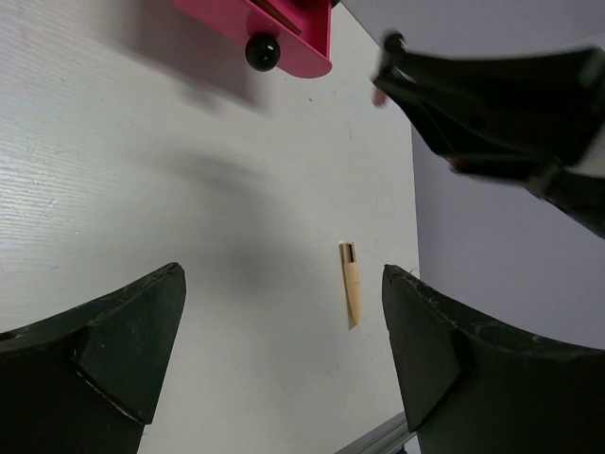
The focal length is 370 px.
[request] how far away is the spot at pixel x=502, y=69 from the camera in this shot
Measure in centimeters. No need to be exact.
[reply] Seen from the camera, the spot at pixel x=502, y=69 lies at a depth of 21 centimeters.
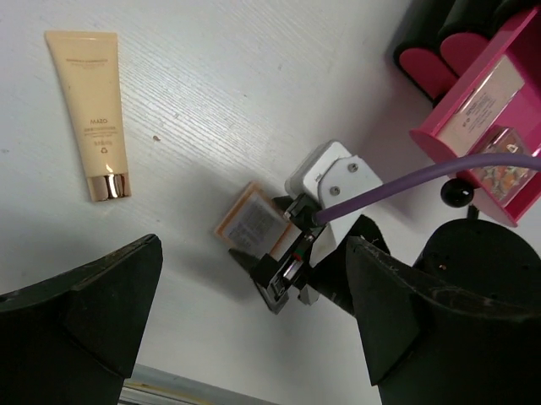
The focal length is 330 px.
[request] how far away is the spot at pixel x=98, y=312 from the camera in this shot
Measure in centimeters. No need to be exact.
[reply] Seen from the camera, the spot at pixel x=98, y=312 lies at a depth of 9 centimeters.
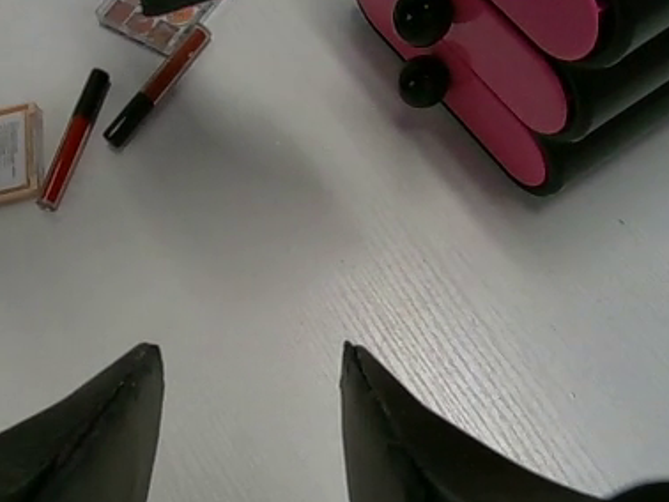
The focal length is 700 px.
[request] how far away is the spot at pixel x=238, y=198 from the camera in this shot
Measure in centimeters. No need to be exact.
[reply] Seen from the camera, the spot at pixel x=238, y=198 lies at a depth of 43 centimeters.
